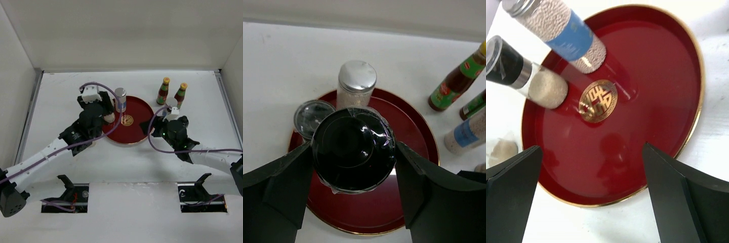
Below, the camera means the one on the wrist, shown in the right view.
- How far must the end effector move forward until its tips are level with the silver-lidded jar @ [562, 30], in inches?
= 6.7
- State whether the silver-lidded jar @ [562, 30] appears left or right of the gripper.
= left
